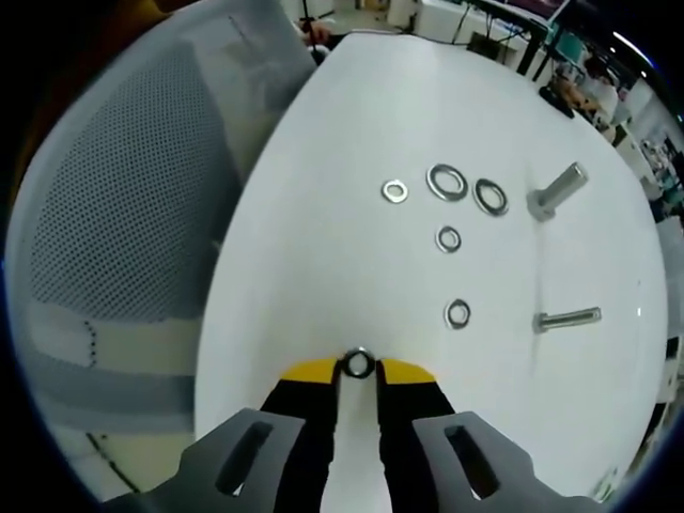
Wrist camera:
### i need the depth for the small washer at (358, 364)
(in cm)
12.1 centimetres or so.

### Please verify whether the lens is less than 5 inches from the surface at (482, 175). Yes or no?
no

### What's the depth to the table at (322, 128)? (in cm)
Its depth is about 17.7 centimetres.

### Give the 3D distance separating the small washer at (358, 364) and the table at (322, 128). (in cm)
Estimated: 18.9 centimetres.

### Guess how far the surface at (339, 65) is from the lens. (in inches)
8.8 inches from the camera.

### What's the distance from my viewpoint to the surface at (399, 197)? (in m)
0.154 metres.

